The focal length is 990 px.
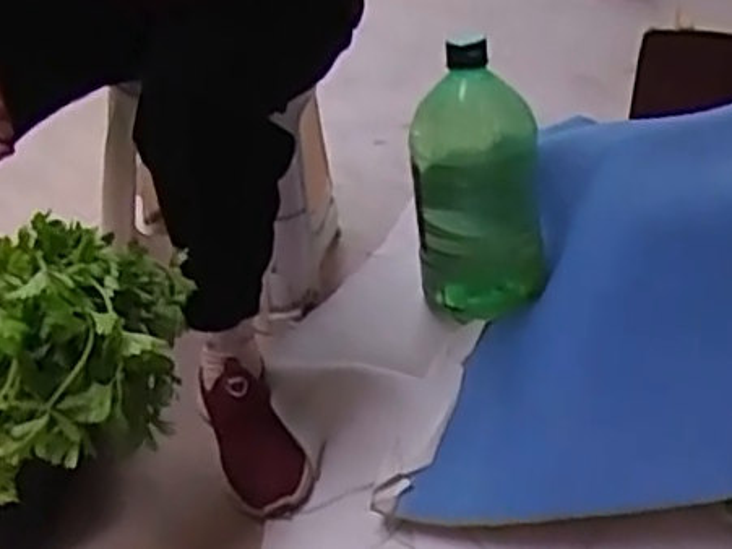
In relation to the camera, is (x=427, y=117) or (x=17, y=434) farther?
(x=427, y=117)

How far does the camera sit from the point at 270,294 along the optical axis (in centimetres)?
130.7

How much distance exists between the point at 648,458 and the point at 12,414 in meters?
0.998

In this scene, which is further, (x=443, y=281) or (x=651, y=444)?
(x=651, y=444)

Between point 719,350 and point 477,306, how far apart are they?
33.4cm

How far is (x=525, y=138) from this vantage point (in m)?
1.246

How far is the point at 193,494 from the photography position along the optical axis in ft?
3.332

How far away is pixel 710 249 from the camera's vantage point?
48.56 inches

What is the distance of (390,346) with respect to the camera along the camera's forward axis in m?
1.267

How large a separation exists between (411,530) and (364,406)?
182 mm

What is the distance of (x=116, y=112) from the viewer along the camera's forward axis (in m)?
1.277

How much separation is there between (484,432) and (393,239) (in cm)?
31.5

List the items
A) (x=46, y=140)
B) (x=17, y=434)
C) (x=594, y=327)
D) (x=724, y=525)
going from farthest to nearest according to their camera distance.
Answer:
1. (x=46, y=140)
2. (x=594, y=327)
3. (x=724, y=525)
4. (x=17, y=434)

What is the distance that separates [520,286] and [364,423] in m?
0.335

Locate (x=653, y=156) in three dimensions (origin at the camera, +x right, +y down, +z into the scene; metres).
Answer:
(0.351, -0.144, 1.213)

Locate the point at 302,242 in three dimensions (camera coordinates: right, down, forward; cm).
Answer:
(-8.3, -4.2, 130.5)

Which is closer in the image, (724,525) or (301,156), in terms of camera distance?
(724,525)

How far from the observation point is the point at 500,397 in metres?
1.427

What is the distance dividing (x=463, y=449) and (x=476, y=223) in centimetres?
37.8

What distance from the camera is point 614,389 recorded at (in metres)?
1.420

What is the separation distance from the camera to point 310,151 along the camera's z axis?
1.321 metres

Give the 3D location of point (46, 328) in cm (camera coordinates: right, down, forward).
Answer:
(-24.4, 4.1, 75.3)

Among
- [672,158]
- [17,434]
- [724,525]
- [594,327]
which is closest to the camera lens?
[17,434]
